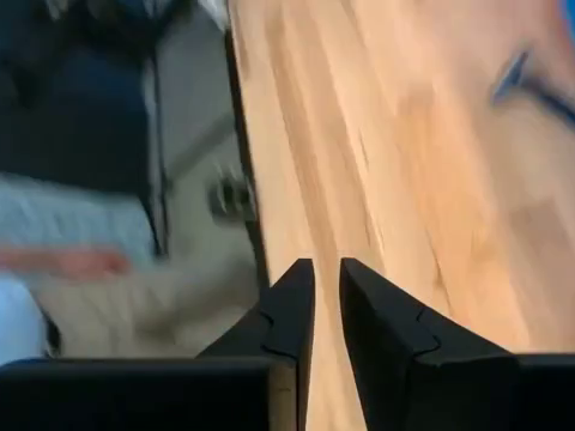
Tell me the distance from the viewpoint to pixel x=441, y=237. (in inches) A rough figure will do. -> Its depth is about 12 inches.
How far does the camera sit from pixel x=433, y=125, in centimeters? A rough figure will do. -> About 32 centimeters.
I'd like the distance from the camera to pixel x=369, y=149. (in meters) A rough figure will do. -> Maybe 0.36 meters.
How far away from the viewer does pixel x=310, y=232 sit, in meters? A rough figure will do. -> 0.40 meters.
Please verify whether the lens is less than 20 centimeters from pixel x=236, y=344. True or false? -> true
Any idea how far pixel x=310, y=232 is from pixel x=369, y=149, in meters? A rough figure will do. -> It's about 0.10 meters.
